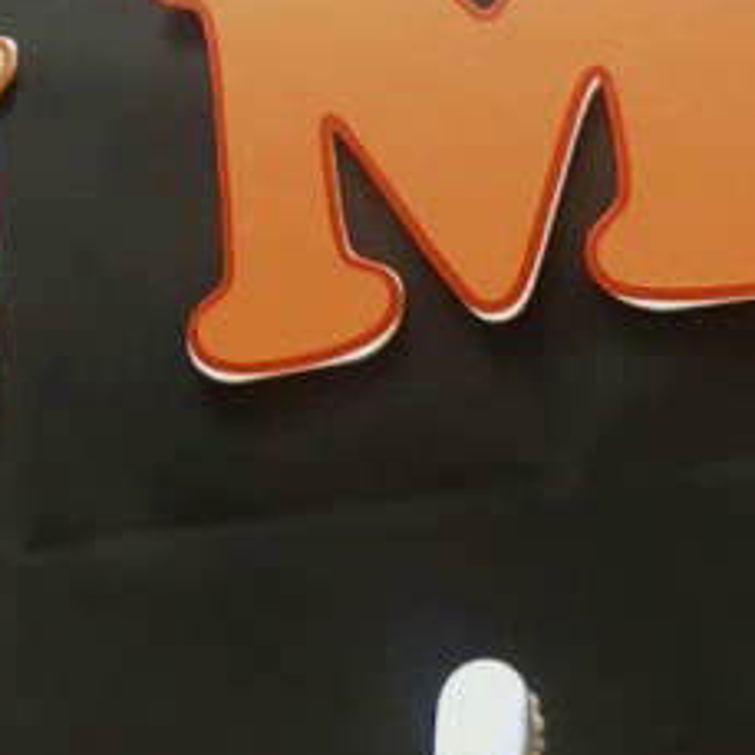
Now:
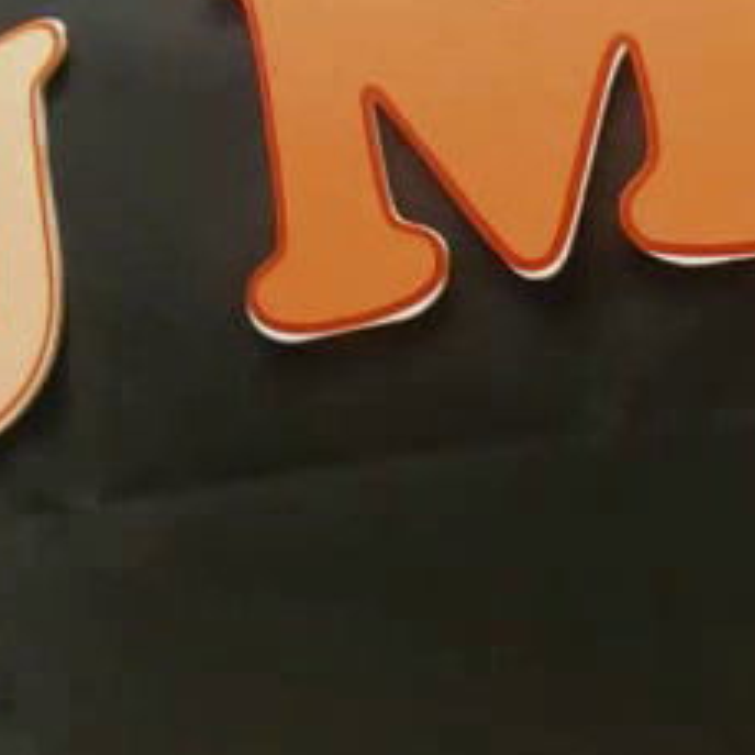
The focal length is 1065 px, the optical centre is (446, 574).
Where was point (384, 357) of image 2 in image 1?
[332, 400]
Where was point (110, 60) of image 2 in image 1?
[61, 82]
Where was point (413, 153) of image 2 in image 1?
[372, 186]
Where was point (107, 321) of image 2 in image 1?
[40, 355]
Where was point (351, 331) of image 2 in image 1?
[297, 372]
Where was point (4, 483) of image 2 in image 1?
out of view
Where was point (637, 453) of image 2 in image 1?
[596, 504]
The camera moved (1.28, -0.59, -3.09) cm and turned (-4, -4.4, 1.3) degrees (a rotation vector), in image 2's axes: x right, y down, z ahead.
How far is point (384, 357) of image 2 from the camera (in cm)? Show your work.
In image 1: (332, 400)
Lens distortion: too large to triangulate
Depth by eye ≈ 55.4 cm
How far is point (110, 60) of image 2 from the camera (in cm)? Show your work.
In image 1: (61, 82)
Lens distortion: too large to triangulate
Depth by eye ≈ 57.9 cm
